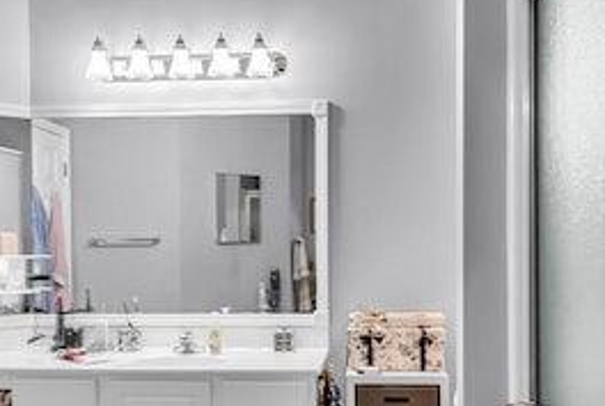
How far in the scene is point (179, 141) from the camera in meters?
3.95

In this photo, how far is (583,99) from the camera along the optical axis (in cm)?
139

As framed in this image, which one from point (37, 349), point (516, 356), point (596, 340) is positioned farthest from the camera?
point (37, 349)

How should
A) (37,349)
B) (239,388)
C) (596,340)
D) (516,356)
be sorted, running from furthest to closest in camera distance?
(37,349)
(239,388)
(516,356)
(596,340)

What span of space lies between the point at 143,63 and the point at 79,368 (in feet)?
4.61

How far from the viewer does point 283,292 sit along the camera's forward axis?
387 centimetres

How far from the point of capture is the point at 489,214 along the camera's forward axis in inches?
72.5

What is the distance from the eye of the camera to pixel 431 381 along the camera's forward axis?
132 inches

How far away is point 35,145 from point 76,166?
207mm

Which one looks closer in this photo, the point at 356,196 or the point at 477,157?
the point at 477,157

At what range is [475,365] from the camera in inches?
71.3

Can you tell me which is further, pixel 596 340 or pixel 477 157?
pixel 477 157

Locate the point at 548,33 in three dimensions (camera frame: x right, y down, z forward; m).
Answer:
(0.42, -0.29, 1.63)

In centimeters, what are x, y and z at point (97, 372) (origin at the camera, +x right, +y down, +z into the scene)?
(-77, 64, 327)

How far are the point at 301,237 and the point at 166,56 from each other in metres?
1.01

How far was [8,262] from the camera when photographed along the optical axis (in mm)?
3786

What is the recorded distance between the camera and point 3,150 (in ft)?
12.7

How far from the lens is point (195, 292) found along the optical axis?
12.8 ft

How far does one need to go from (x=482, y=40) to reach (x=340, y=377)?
2.35m

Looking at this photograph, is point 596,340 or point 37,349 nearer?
point 596,340

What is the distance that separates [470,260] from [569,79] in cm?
48

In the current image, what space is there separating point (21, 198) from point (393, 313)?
1699mm

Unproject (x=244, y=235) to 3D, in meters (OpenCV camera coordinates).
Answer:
(-0.26, 0.14, 3.89)
